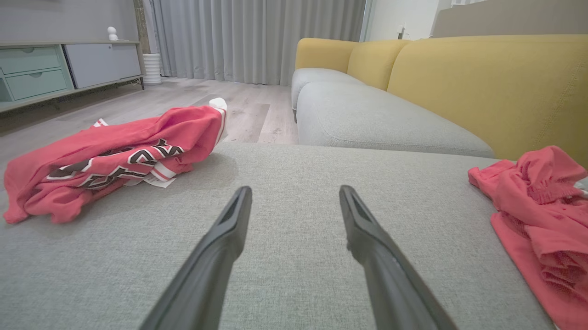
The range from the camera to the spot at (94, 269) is 18 cm.
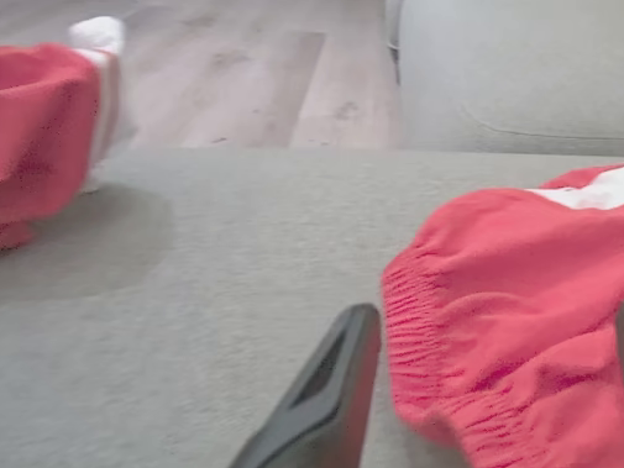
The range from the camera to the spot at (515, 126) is 59 cm.
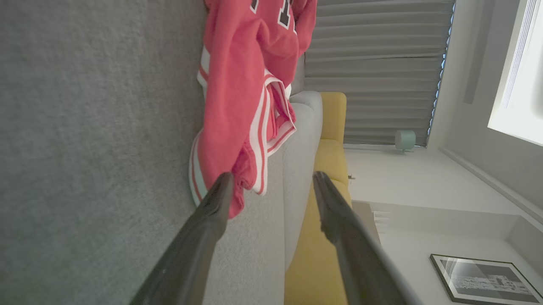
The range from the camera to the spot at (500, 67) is 230 cm.
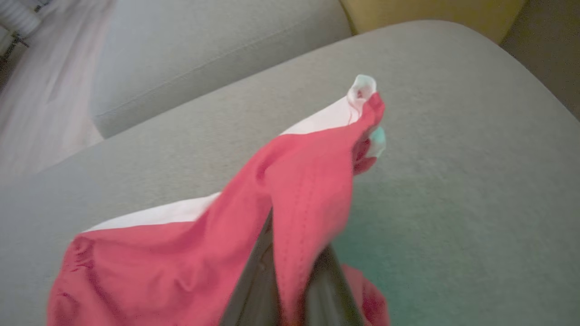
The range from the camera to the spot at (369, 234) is 16 cm.
